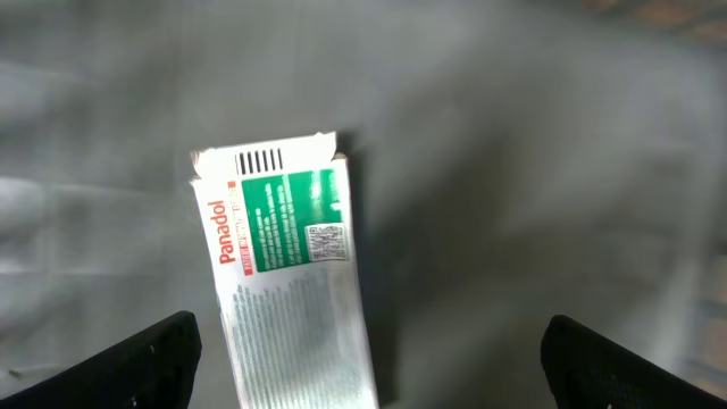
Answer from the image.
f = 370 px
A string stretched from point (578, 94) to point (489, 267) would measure 3.7in.
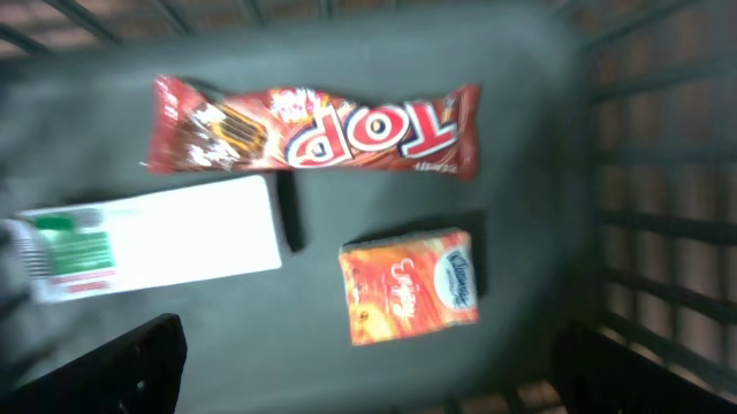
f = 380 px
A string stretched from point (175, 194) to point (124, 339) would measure 5.0in.
